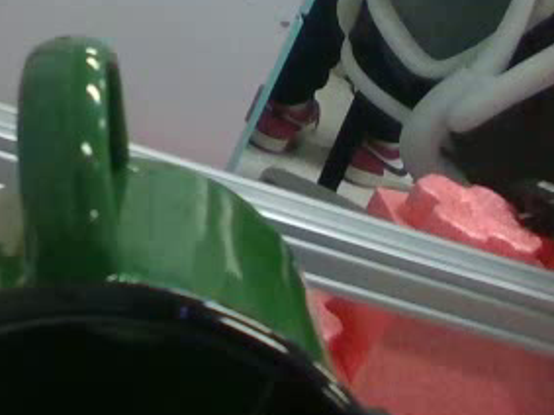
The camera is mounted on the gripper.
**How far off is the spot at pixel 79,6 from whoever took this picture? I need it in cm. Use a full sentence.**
The spot at pixel 79,6 is at a depth of 114.0 cm.

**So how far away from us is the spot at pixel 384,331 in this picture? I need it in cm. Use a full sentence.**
In camera coordinates, the spot at pixel 384,331 has a depth of 119.3 cm.

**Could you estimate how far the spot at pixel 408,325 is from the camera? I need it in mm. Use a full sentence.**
The camera is separated from the spot at pixel 408,325 by 1191 mm.

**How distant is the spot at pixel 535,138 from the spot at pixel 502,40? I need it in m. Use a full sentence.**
The straight-line distance between the spot at pixel 502,40 and the spot at pixel 535,138 is 0.126 m.

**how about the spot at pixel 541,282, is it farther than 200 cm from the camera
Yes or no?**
no

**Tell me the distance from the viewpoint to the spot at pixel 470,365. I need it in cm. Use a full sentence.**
The distance between the lens and the spot at pixel 470,365 is 123.4 cm.

